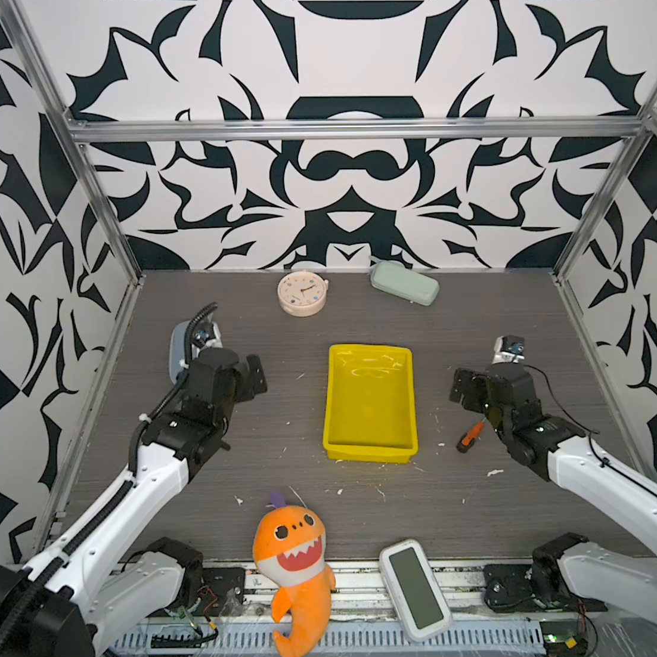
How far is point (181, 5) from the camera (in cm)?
79.9
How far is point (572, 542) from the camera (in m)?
0.668
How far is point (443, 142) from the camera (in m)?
1.006
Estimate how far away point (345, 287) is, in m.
1.204
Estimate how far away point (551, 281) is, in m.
1.242
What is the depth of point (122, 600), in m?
0.527
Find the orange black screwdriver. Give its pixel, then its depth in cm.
(462, 446), 90.0 cm
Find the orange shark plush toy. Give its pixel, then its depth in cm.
(289, 545), 72.5 cm
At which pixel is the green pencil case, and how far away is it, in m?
(420, 288), 1.167 m
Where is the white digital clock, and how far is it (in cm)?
(422, 607), 69.9 cm
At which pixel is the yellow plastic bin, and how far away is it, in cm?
(371, 415), 97.4 cm
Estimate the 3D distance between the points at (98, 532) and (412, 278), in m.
0.935
